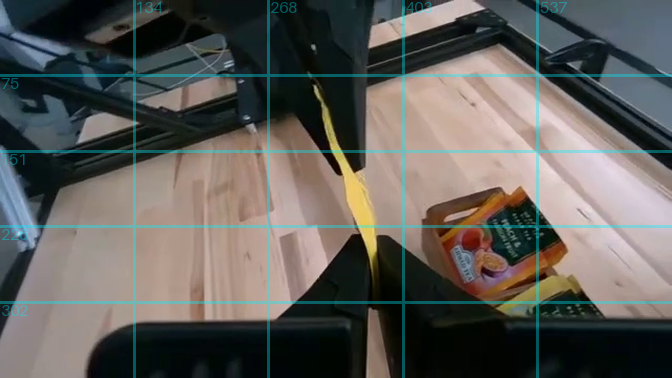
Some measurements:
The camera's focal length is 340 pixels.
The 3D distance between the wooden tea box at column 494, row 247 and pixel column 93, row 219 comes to 488 millimeters.
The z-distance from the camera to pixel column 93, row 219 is 450 millimeters.
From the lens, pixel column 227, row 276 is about 359 millimeters away.
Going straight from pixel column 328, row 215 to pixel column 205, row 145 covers 246 millimeters.
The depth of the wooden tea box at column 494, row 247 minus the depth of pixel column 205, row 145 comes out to -241 millimeters.
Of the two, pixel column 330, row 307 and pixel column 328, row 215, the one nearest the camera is pixel column 330, row 307.
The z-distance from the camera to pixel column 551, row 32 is 2017 millimeters.
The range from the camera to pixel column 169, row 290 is 361 millimeters.
